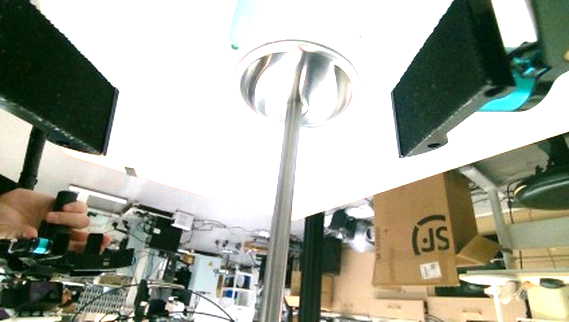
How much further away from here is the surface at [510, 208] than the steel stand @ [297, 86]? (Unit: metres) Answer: 1.68
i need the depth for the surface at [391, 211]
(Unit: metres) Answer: 1.87
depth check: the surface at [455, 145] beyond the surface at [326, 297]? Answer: no
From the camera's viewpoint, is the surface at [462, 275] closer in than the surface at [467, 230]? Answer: yes
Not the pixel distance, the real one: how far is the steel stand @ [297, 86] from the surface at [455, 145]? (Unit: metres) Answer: 0.25
